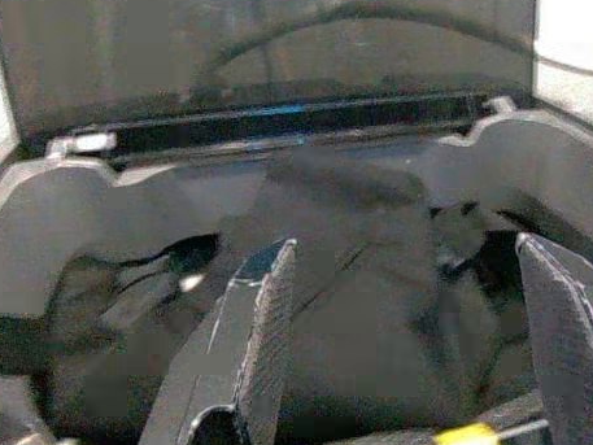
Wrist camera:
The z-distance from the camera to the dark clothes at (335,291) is 28 centimetres.
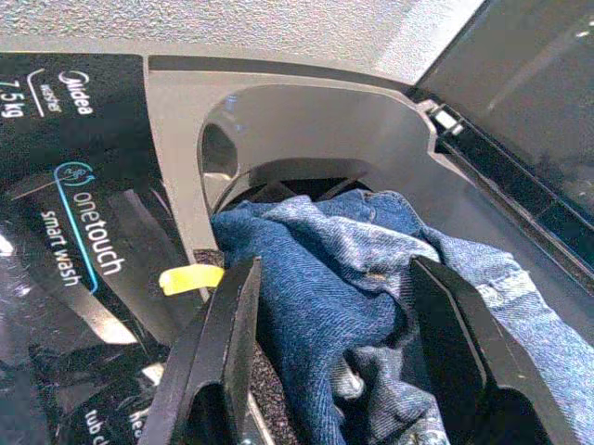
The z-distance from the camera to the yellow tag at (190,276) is 11 centimetres.
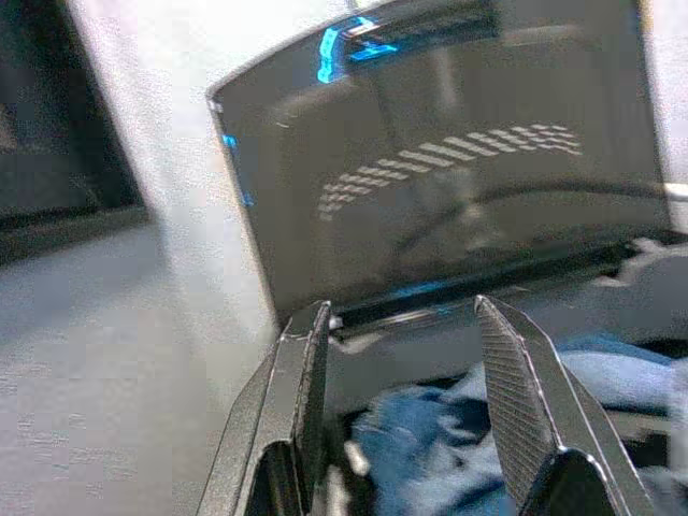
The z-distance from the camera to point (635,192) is 44 centimetres.
